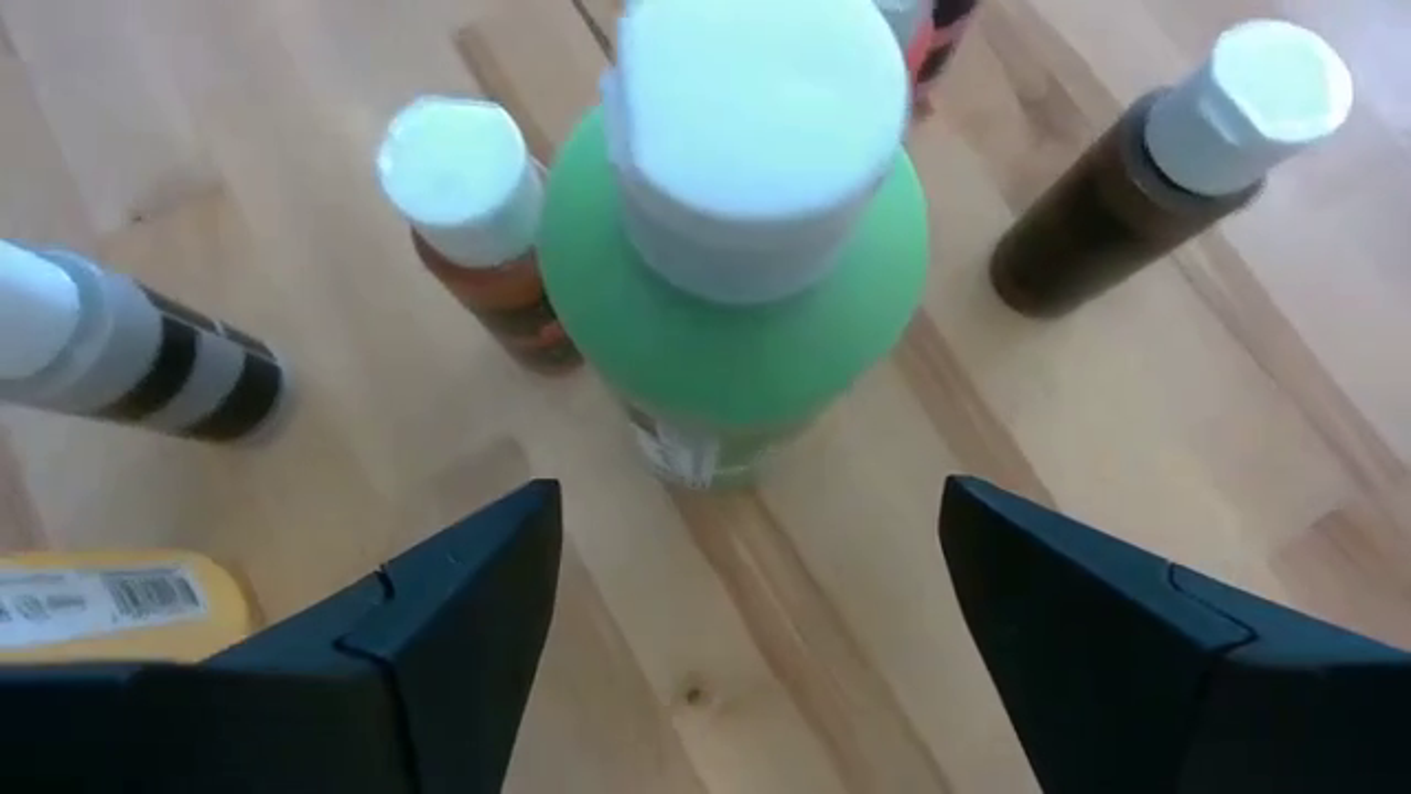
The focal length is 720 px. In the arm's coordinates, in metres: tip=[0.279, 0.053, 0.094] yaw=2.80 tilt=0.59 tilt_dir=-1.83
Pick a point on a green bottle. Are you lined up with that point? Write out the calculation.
Green bottle: pixel (733, 232)
Spot straight below the gripper: (756, 533)
Error right in the picture ≈ -0.005 m
Error up in the picture ≈ 0.020 m
Picture right, in the arm's axes = (cos(yaw), sin(yaw)) = (cos(2.80), sin(2.80)) = (-0.942, 0.335)
Picture up, in the arm's axes = (-sin(yaw), cos(yaw)) = (-0.335, -0.942)
Move = error right × picture right + error up × picture up = -0.005 × (-0.942, 0.335) + 0.020 × (-0.335, -0.942) = (-0.002, -0.021) m
Goal = tip + move = (0.279, 0.053) + (-0.002, -0.021) = (0.277, 0.032) m
Length of the move = √((-0.002)² + (-0.021)²) = 0.021 m
Lined up (within 0.02 m)? 0.021 ≥ 0.02, so no
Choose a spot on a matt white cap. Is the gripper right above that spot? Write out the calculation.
Matt white cap: pixel (36, 285)
Spot straight below the gripper: (756, 533)
Error right in the picture ≈ -0.138 m
Error up in the picture ≈ 0.043 m
Picture right, in the arm's axes = (cos(yaw), sin(yaw)) = (cos(2.80), sin(2.80)) = (-0.942, 0.335)
Picture up, in the arm's axes = (-sin(yaw), cos(yaw)) = (-0.335, -0.942)
Move = error right × picture right + error up × picture up = -0.138 × (-0.942, 0.335) + 0.043 × (-0.335, -0.942) = (0.116, -0.087) m
Goal = tip + move = (0.279, 0.053) + (0.116, -0.087) = (0.395, -0.034) m
Length of the move = √(0.116² + (-0.087)²) = 0.145 m
Lined up (within 0.02 m)? 0.145 ≥ 0.02, so no
